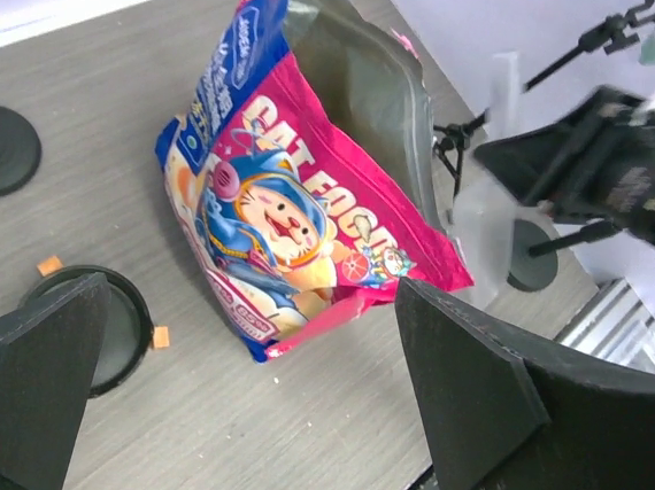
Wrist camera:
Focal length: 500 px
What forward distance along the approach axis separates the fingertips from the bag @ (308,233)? 16.4 cm
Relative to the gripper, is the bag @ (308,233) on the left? No
